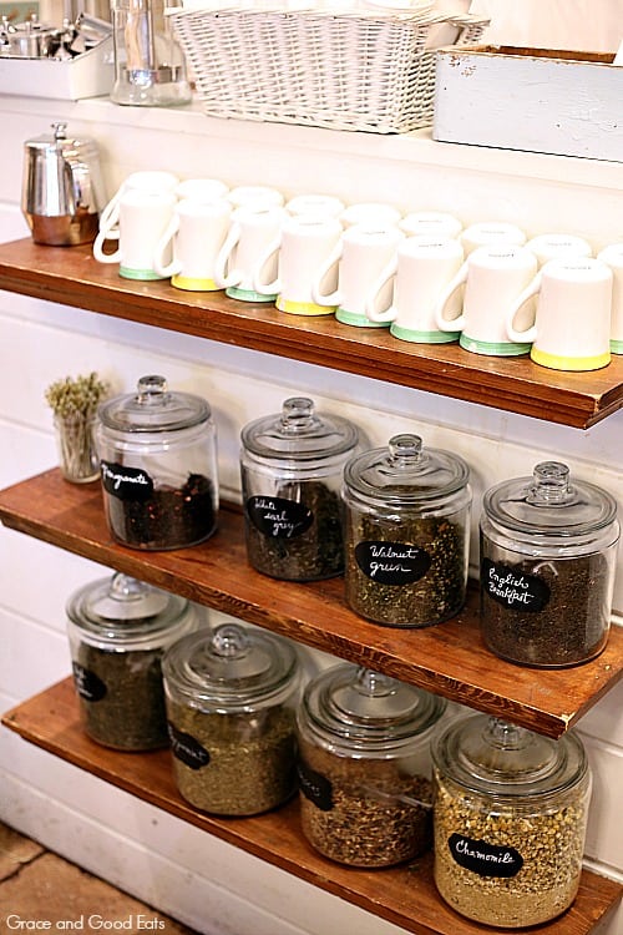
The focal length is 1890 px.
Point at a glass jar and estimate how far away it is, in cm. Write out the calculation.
Pixel: (547, 569)
Endpoints: (545, 666), (550, 461)
Size in the image = sqrt((550 - 545)^2 + (666 - 461)^2) = 205 px
True size: about 19.1 cm
Depth = focal length * true size / size in the image = 1890 * 19.1 / 205 = 176.1 cm
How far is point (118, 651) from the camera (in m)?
2.177
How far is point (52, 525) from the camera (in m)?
2.102
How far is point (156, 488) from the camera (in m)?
2.019
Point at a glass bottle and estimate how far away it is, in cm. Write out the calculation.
Pixel: (365, 766)
Endpoints: (360, 668), (370, 865)
Size in the image = sqrt((370 - 360)^2 + (865 - 668)^2) = 197 px
True size: about 20.7 cm
Depth = focal length * true size / size in the image = 1890 * 20.7 / 197 = 198.6 cm
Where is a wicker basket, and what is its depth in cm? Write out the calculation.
Pixel: (318, 66)
Endpoints: (186, 56), (477, 39)
Size in the image = sqrt((477 - 186)^2 + (56 - 39)^2) = 291 px
True size: about 28.2 cm
Depth = focal length * true size / size in the image = 1890 * 28.2 / 291 = 183.2 cm
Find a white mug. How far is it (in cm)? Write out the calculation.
Pixel: (568, 314)
Endpoints: (558, 369), (578, 257)
Size in the image = sqrt((578 - 558)^2 + (369 - 257)^2) = 114 px
True size: about 10.0 cm
Depth = focal length * true size / size in the image = 1890 * 10.0 / 114 = 165.8 cm
